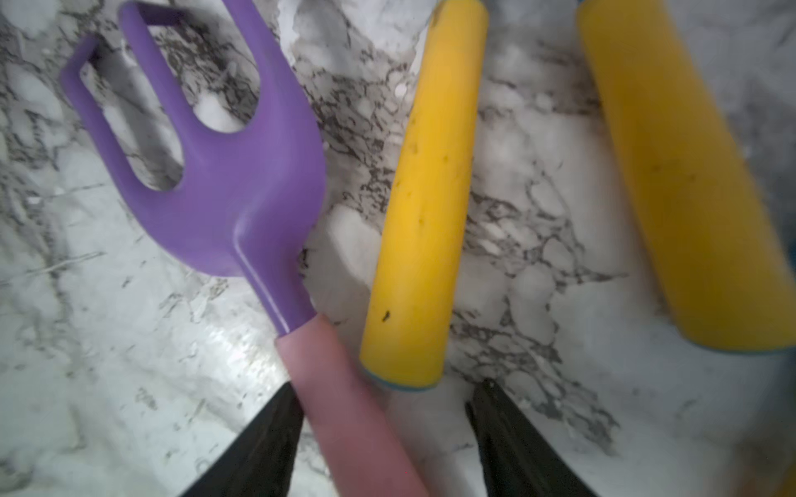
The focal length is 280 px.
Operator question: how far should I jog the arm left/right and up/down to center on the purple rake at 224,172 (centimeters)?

Left: 4.9 cm, then up: 6.8 cm.

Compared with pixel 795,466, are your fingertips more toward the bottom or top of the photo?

Top.

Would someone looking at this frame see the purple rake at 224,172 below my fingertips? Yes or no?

No.

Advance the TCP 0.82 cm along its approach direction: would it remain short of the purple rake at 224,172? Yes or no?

Yes.

